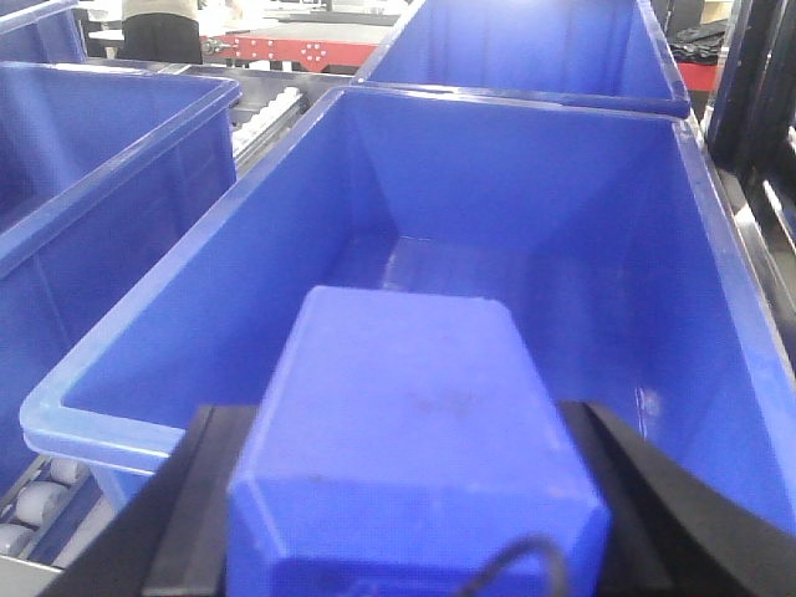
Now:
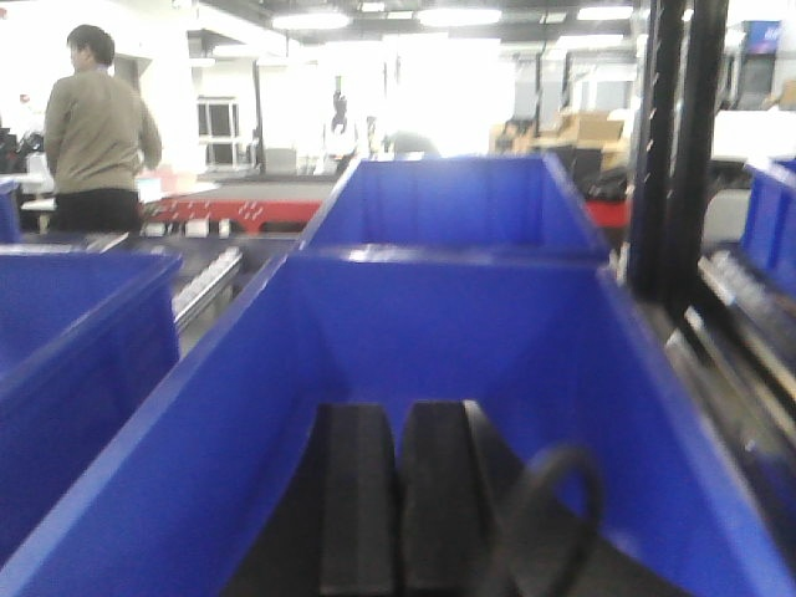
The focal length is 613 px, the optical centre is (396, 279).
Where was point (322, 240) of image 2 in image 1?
[382, 77]
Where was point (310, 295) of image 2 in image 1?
[366, 133]
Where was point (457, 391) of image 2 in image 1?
[507, 242]
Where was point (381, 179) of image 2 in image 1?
[451, 13]
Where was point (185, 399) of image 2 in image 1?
[239, 221]
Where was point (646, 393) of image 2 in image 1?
[702, 253]
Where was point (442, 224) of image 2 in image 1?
[512, 70]
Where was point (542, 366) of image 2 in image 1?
[598, 224]
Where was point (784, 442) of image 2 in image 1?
out of view
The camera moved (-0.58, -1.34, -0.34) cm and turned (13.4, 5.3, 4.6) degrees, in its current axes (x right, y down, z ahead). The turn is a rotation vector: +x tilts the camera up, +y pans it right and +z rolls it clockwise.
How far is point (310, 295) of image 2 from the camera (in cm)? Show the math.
Match in image 1: (366, 133)
Lens distortion: small
With the camera's turn undone = (366, 133) rotated by (-13.4, -5.3, -4.6) degrees = (304, 283)
Shift in y = 283 − 295 = -12 px
Pixels from centre = 283 − 279 = 4 px
Depth = (focal length × move down − pixels from centre × move ahead) / shift = (613 × (-1.34) − 4 × (-0.34)) / (-12) = (-821.42 − (-1.36)) / (-12) = -820.06 / (-12) = 68.3 cm
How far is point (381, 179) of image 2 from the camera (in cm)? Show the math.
Match in image 1: (451, 13)
Lens distortion: small
With the camera's turn undone = (451, 13) rotated by (-13.4, -5.3, -4.6) degrees = (378, 170)
Shift in y = 170 − 179 = -9 px, too small to triangulate
Depth by eye ≈ 112.2 cm
